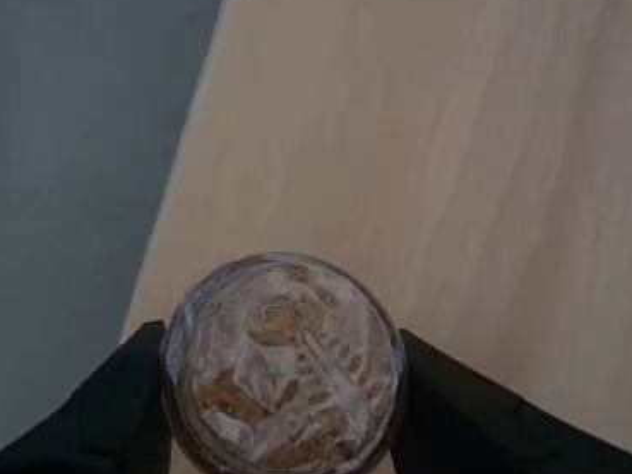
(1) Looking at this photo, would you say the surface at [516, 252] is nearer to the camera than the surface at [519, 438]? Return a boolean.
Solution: False
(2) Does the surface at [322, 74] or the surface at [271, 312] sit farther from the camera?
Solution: The surface at [322, 74]
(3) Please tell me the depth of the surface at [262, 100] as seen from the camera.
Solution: Approximately 13.8 cm
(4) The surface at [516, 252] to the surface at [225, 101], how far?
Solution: Approximately 7.9 cm
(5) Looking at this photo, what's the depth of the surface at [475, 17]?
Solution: Approximately 14.1 cm
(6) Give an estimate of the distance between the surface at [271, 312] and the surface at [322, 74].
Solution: Approximately 8.1 cm
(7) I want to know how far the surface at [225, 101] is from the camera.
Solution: Approximately 13.9 cm
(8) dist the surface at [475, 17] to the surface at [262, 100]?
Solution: Approximately 5.5 cm
